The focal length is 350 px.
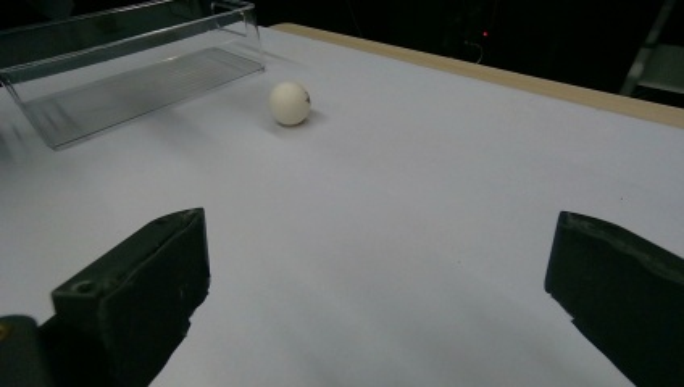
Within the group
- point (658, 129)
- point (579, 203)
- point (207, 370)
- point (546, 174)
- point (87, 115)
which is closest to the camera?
point (207, 370)

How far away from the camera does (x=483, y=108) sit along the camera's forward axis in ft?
1.112

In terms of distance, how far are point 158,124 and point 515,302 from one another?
35.4cm

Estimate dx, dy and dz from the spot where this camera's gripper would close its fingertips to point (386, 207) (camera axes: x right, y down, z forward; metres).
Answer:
(0.022, 0.003, 0.130)

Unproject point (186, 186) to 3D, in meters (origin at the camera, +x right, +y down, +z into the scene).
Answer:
(-0.122, -0.005, 0.276)

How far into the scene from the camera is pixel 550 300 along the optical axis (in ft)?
0.596

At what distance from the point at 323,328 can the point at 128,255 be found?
0.429 ft

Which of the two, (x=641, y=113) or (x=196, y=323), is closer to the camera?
(x=196, y=323)

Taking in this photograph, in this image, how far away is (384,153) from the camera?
0.290 metres

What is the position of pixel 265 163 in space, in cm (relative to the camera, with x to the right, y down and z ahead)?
(-6.3, -2.4, 28.9)

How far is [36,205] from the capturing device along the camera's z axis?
274 millimetres

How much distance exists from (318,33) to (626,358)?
61.3 cm

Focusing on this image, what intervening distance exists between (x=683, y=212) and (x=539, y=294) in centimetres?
12.9

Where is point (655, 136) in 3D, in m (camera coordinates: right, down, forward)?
(0.264, -0.048, 0.292)

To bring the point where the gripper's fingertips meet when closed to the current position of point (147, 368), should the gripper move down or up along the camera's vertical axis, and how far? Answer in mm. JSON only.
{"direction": "down", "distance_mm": 25}

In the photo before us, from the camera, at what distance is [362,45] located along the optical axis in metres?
0.532

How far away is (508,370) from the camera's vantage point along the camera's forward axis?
0.513 ft

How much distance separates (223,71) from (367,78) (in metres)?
0.189

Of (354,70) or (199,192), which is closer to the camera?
(199,192)

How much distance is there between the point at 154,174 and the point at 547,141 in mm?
331

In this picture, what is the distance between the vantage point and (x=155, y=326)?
65 millimetres

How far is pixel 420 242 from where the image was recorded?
0.217 metres

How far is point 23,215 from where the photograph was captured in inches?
10.47

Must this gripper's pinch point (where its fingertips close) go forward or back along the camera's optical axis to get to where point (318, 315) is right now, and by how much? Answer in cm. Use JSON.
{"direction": "forward", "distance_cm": 7.1}

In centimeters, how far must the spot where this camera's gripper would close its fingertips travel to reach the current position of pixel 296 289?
10.2

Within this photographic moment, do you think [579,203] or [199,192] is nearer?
[579,203]

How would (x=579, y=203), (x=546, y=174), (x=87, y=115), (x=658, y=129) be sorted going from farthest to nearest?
(x=87, y=115) → (x=658, y=129) → (x=546, y=174) → (x=579, y=203)
